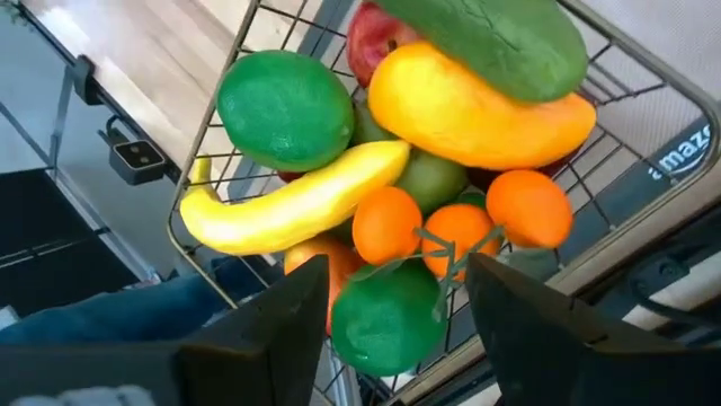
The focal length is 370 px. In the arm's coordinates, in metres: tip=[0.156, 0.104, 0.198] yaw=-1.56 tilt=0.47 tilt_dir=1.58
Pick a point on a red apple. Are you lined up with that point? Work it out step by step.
Red apple: pixel (379, 33)
Where the gripper would land: (496, 147)
Offset right in the picture ≈ -0.070 m
Offset up in the picture ≈ 0.077 m
Picture right, in the arm's axes = (cos(yaw), sin(yaw)) = (cos(-1.56), sin(-1.56)) = (0.011, -1.000)
Picture up, in the arm's axes = (-sin(yaw), cos(yaw)) = (1.000, 0.011)
Move = offset right · picture right + offset up · picture up = -0.070 · (0.011, -1.000) + 0.077 · (1.000, 0.011) = (0.076, 0.071) m
New position = tip + move = (0.156, 0.104) + (0.076, 0.071) = (0.232, 0.175) m
Distance to move = √(0.076² + 0.071²) = 0.104 m
Lined up (within 0.02 m)? 0.104 ≥ 0.02, so no
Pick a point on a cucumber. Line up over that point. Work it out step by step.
Cucumber: pixel (514, 38)
Where the gripper would land: (496, 147)
Offset right in the picture ≈ 0.017 m
Offset up in the picture ≈ 0.068 m
Picture right, in the arm's axes = (cos(yaw), sin(yaw)) = (cos(-1.56), sin(-1.56)) = (0.011, -1.000)
Picture up, in the arm's axes = (-sin(yaw), cos(yaw)) = (1.000, 0.011)
Move = offset right · picture right + offset up · picture up = 0.017 · (0.011, -1.000) + 0.068 · (1.000, 0.011) = (0.068, -0.016) m
New position = tip + move = (0.156, 0.104) + (0.068, -0.016) = (0.224, 0.088) m
Distance to move = √(0.068² + (-0.016)²) = 0.070 m
Already lined up (within 0.02 m)? 0.070 ≥ 0.02, so no
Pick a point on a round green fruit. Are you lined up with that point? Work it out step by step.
Round green fruit: pixel (284, 99)
Where the gripper would land: (496, 147)
Offset right in the picture ≈ -0.095 m
Offset up in the picture ≈ 0.040 m
Picture right, in the arm's axes = (cos(yaw), sin(yaw)) = (cos(-1.56), sin(-1.56)) = (0.011, -1.000)
Picture up, in the arm's axes = (-sin(yaw), cos(yaw)) = (1.000, 0.011)
Move = offset right · picture right + offset up · picture up = -0.095 · (0.011, -1.000) + 0.040 · (1.000, 0.011) = (0.039, 0.095) m
New position = tip + move = (0.156, 0.104) + (0.039, 0.095) = (0.195, 0.199) m
Distance to move = √(0.039² + 0.095²) = 0.103 m
Lined up (within 0.02 m)? 0.103 ≥ 0.02, so no
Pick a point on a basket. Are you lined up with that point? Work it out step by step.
Basket: pixel (649, 102)
Where the gripper would land: (496, 147)
Offset right in the picture ≈ 0.089 m
Offset up in the picture ≈ 0.038 m
Picture right, in the arm's axes = (cos(yaw), sin(yaw)) = (cos(-1.56), sin(-1.56)) = (0.011, -1.000)
Picture up, in the arm's axes = (-sin(yaw), cos(yaw)) = (1.000, 0.011)
Move = offset right · picture right + offset up · picture up = 0.089 · (0.011, -1.000) + 0.038 · (1.000, 0.011) = (0.039, -0.089) m
New position = tip + move = (0.156, 0.104) + (0.039, -0.089) = (0.195, 0.015) m
Distance to move = √(0.039² + (-0.089)²) = 0.097 m
Lined up (within 0.02 m)? 0.097 ≥ 0.02, so no
